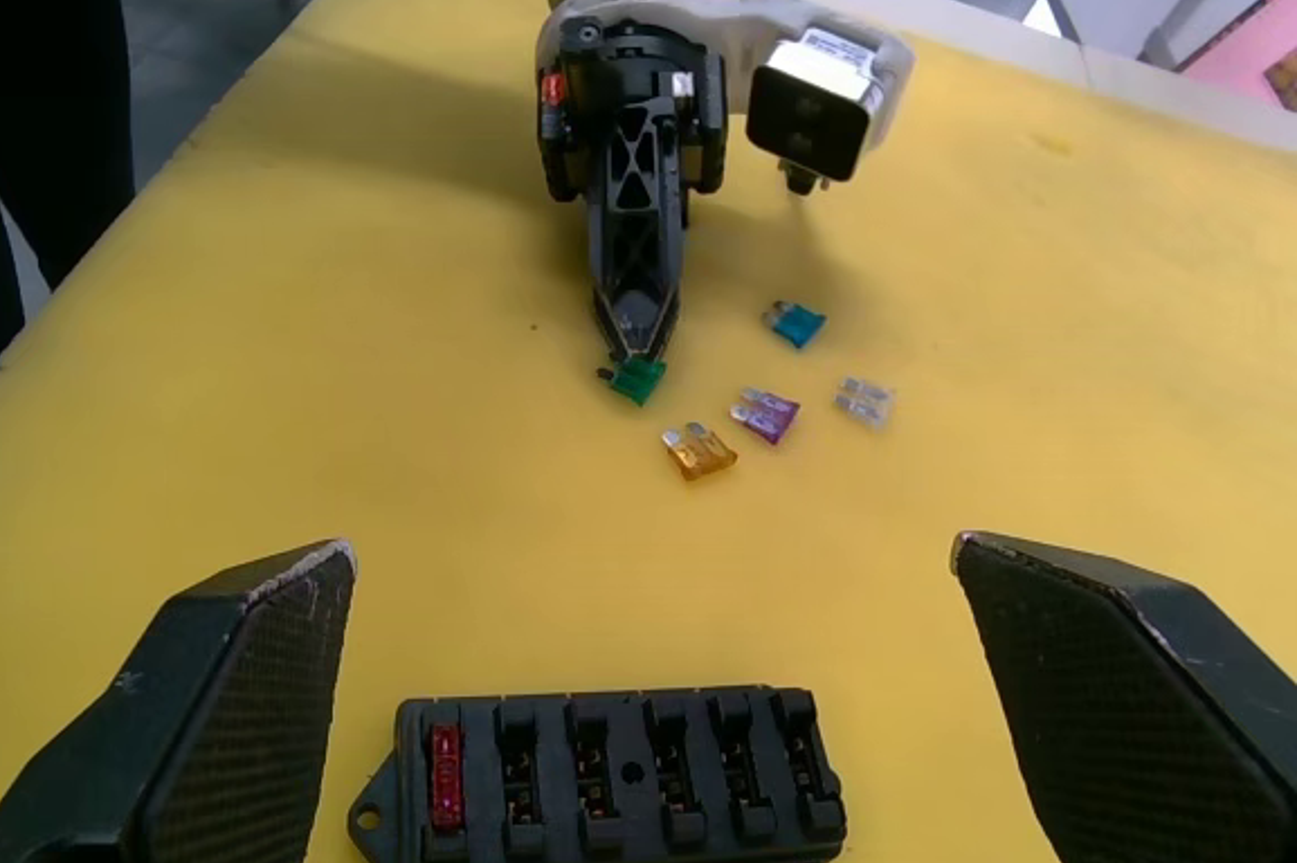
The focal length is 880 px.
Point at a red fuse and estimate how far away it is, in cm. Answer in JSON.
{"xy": [446, 740], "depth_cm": 17.2}
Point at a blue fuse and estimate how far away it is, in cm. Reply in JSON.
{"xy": [794, 322], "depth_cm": 30.7}
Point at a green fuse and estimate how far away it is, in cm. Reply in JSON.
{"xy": [635, 378], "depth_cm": 26.9}
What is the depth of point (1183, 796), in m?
0.066
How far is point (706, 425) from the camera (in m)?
0.273
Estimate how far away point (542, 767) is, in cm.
17.4
